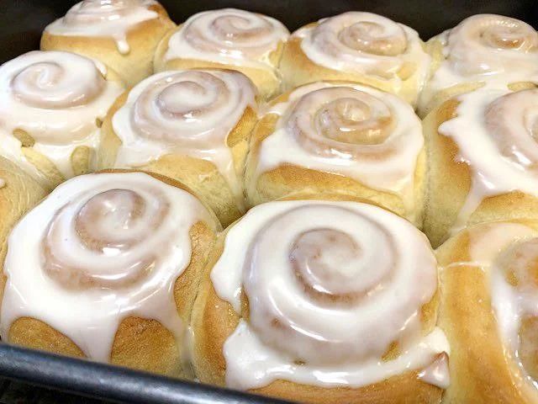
<question>depth of the spot at pixel (16, 112)
a: 60.0 cm
b: 32.7 cm
c: 110.2 cm</question>
<answer>b</answer>
<question>Depth reading at the cinnamon roll at pixel (323, 306)?
a: 3.5 cm
b: 6.7 cm
c: 12.8 cm
d: 24.5 cm</question>
<answer>d</answer>
<question>Please give distance of the spot at pixel (364, 62) from the cinnamon roll at pixel (323, 306).
a: 52.3 cm
b: 15.5 cm
c: 28.4 cm
d: 8.4 cm</question>
<answer>b</answer>
<question>Can you tell how far the spot at pixel (62, 67) is from the camera?
a: 136.7 cm
b: 68.7 cm
c: 34.6 cm</question>
<answer>c</answer>
<question>How far does the spot at pixel (374, 137) lie from the point of view of this shot?
a: 20.2 cm
b: 46.0 cm
c: 69.5 cm
d: 30.5 cm</question>
<answer>d</answer>
